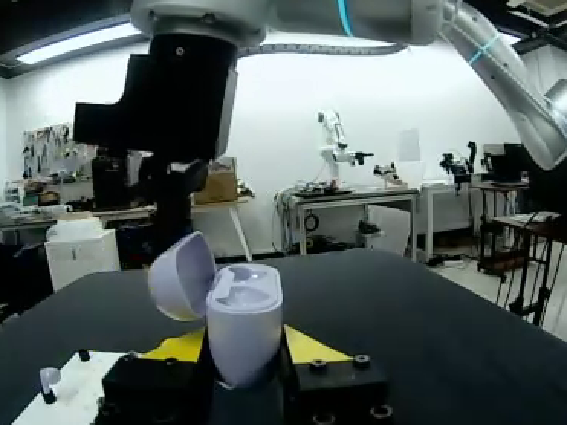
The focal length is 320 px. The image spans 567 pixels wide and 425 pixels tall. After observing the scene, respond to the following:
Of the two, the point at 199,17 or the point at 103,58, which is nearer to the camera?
the point at 199,17

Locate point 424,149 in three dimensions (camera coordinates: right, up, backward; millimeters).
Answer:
(1543, 677, -3239)

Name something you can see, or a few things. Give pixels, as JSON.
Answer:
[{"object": "lid", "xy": [179, 275]}]

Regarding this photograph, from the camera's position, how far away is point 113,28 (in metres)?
2.291

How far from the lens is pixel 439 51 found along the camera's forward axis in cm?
323.8

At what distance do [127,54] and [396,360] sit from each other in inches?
142.05

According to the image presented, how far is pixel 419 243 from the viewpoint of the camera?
3.144m

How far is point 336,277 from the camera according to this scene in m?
0.546

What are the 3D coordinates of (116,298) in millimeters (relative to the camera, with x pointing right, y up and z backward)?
(-276, -147, -476)

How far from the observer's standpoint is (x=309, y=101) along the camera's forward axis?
10.145ft

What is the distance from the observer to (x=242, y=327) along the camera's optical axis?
0.097 metres

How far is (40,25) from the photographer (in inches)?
88.00

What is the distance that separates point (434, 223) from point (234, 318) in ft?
12.089

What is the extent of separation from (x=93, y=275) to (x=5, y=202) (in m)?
3.155

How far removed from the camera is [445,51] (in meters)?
3.245

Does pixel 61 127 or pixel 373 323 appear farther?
pixel 61 127

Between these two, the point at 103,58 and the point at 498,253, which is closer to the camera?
the point at 498,253

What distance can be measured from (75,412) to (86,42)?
10.875 feet
